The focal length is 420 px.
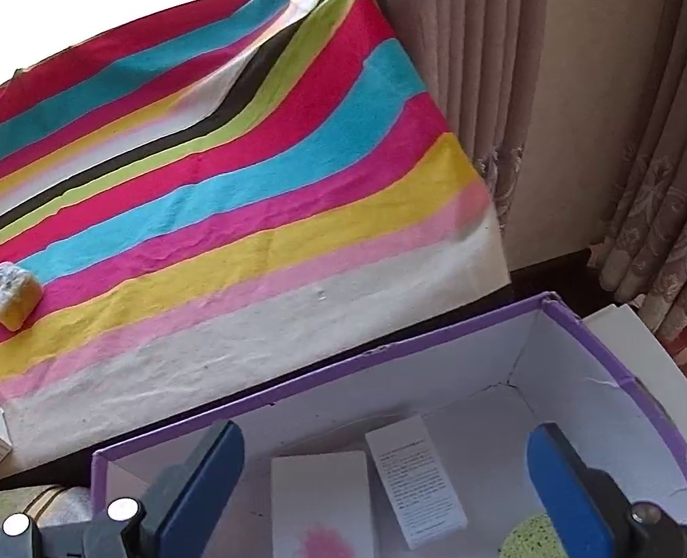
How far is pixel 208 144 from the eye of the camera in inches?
16.95

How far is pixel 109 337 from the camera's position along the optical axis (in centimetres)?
26.0

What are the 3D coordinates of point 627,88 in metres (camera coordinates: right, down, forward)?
(0.527, -0.381, 0.609)

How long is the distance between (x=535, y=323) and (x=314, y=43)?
0.336 m

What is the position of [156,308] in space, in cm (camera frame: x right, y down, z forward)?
(-13.1, 1.8, 27.4)

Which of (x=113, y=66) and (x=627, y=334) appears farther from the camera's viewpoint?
(x=113, y=66)

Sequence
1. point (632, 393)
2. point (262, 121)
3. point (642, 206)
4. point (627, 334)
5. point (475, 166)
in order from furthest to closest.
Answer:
point (642, 206) > point (475, 166) > point (262, 121) > point (627, 334) > point (632, 393)

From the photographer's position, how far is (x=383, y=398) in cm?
26.3

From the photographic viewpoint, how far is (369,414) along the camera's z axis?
10.77 inches

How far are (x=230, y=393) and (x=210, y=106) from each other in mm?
396

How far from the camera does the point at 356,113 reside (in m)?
0.353

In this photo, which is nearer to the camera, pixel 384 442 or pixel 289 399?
pixel 289 399

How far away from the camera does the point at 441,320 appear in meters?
0.244

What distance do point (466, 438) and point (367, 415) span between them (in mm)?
82

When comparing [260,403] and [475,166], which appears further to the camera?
[475,166]

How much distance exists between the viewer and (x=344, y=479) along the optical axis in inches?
9.85

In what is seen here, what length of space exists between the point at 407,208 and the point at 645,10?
25.98 inches

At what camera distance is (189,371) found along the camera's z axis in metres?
0.236

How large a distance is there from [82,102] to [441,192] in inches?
23.08

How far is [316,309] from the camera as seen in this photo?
0.846ft

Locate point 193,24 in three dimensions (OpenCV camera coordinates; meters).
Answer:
(-0.245, -0.401, 0.545)

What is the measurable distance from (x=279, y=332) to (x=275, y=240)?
8.5 centimetres

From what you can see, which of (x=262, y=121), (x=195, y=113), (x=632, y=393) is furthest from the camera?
(x=195, y=113)
